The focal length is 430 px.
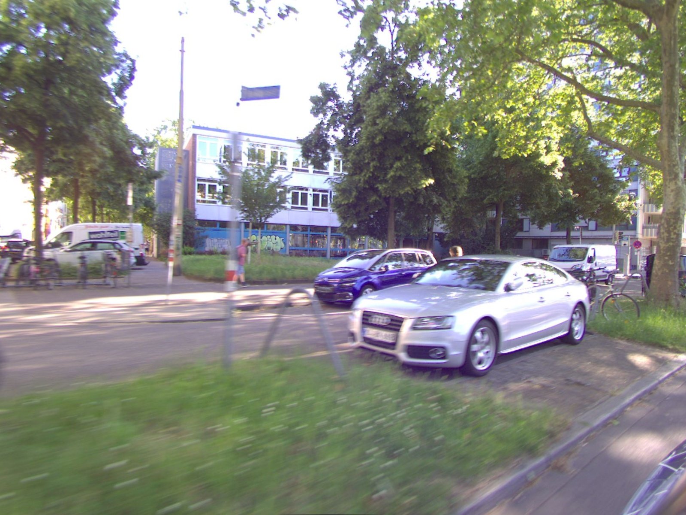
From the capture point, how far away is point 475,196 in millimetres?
29319

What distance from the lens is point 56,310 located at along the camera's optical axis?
9.08 m

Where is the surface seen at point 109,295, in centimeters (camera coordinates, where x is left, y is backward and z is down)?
(632, -1138, 99)

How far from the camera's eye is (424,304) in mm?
4875

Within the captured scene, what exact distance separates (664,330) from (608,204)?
107 ft

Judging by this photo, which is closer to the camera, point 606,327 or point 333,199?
point 606,327

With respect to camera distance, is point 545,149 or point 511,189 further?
point 545,149

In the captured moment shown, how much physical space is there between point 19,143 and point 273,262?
36.8 ft

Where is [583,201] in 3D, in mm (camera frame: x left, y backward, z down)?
(-20695, -37151, -4622)

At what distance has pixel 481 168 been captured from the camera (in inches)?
1145

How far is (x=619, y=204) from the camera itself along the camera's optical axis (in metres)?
35.4

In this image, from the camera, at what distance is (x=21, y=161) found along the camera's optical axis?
25298 mm

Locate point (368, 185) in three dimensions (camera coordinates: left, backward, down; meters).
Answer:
(-1.27, -20.94, -3.41)

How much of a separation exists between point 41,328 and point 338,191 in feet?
49.9

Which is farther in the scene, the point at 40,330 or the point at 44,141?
the point at 44,141

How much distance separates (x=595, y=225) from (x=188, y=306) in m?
55.9

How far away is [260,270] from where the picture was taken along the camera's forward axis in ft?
55.2

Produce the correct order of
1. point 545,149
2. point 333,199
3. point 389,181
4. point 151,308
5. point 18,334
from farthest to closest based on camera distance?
1. point 545,149
2. point 333,199
3. point 389,181
4. point 151,308
5. point 18,334

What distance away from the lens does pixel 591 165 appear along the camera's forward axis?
37460 millimetres

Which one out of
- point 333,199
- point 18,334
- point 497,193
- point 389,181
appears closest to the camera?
point 18,334

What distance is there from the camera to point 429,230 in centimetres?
4374

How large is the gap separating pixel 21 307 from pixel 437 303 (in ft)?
30.8

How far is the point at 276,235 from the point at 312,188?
610cm
